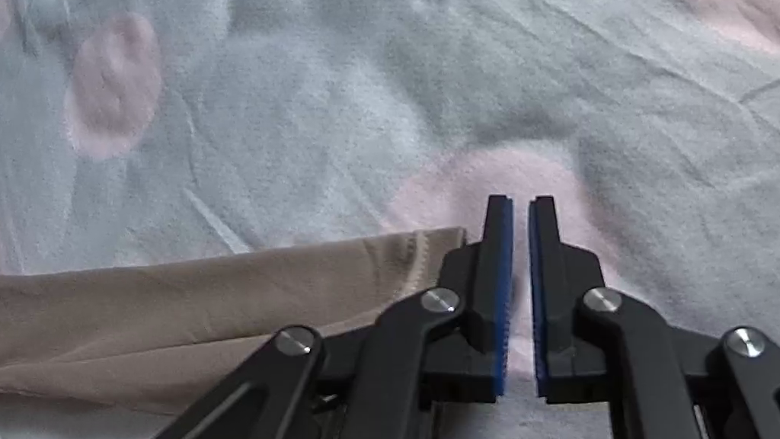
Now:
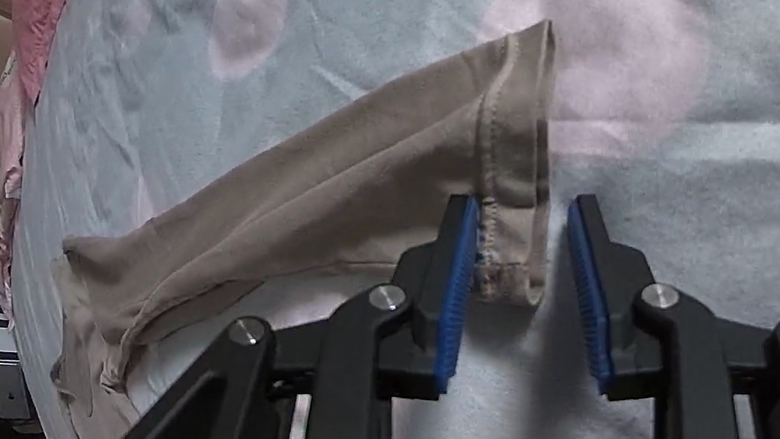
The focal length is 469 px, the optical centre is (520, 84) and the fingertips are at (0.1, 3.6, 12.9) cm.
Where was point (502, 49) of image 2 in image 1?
[409, 248]
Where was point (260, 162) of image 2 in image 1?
[120, 278]
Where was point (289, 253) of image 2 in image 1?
[162, 399]
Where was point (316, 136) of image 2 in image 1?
[189, 278]
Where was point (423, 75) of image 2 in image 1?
[319, 253]
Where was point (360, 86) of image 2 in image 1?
[242, 238]
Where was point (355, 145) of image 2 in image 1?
[237, 307]
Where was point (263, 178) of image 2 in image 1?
[125, 297]
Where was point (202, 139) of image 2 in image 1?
[50, 213]
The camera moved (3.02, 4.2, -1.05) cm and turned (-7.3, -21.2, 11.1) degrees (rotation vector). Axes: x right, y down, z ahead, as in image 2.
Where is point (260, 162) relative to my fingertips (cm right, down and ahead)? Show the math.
Match in image 1: (120, 278)
Lens distortion: too large to triangulate
Estimated depth ≈ 16.3 cm
Right of the camera ≈ -10.3 cm
Down from the camera ≈ 3.1 cm
From the fingertips = (right, down, depth) - fingertips = (-10.3, 3.1, 16.3) - (0.1, 3.6, 12.9) = (-10.4, -0.5, 3.4) cm
Would the fingertips close on that exact spot? no
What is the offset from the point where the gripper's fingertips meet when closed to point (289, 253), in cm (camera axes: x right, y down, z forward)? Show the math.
Match in image 1: (162, 399)
Lens distortion: too large to triangulate
Estimated depth ≈ 14.5 cm
Right of the camera ≈ -8.3 cm
Down from the camera ≈ 6.0 cm
From the fingertips = (right, down, depth) - fingertips = (-8.3, 6.0, 14.5) - (0.1, 3.6, 12.9) = (-8.4, 2.4, 1.6) cm
Would the fingertips close on that exact spot? no
